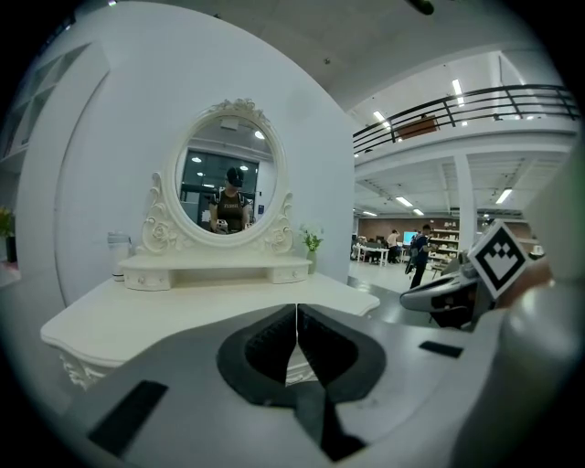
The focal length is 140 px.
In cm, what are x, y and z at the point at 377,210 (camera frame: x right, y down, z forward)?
(329.0, -91.8, 484.2)

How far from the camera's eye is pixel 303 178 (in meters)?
0.74

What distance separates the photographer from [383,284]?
2.81 metres

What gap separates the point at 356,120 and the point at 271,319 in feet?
20.78

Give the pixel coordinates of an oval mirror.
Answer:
[226,186]

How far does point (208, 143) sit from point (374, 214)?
5647mm

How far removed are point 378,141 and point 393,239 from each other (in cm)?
367.4

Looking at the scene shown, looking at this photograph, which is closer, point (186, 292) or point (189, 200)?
point (186, 292)

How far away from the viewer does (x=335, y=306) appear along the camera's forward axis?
0.39 metres

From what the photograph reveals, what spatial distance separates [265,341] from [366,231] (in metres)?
6.18

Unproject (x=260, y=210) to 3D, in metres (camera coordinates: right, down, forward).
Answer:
(-0.160, -0.112, 0.641)

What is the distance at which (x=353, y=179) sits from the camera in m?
1.03

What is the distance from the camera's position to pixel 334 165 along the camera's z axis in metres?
0.89

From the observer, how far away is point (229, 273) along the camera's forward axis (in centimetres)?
54.2

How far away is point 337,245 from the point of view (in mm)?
942

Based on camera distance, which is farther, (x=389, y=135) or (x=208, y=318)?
(x=389, y=135)

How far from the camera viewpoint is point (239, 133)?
1.838ft

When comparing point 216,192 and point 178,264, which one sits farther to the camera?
point 216,192
